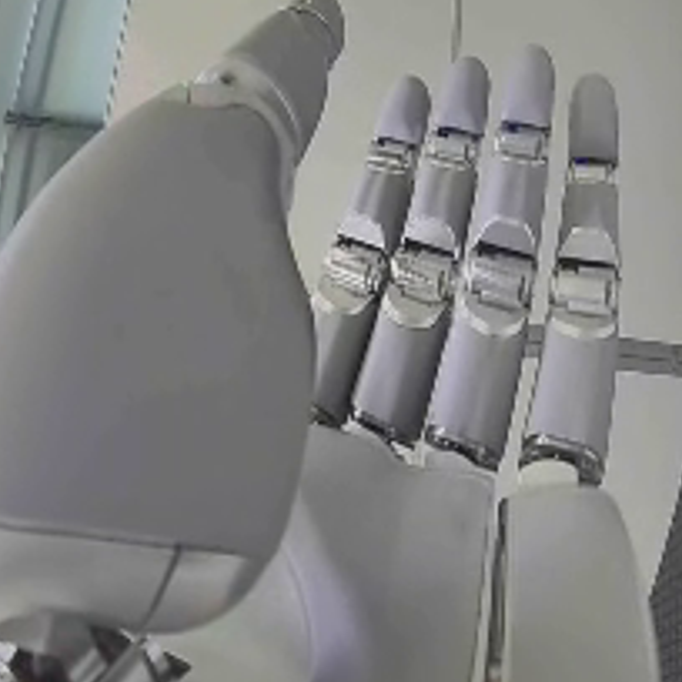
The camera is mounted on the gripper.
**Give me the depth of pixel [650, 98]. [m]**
0.808

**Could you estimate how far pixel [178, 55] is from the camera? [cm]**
100.8

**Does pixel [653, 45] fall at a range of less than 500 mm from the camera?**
Nope.

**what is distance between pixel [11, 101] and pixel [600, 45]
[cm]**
213.4

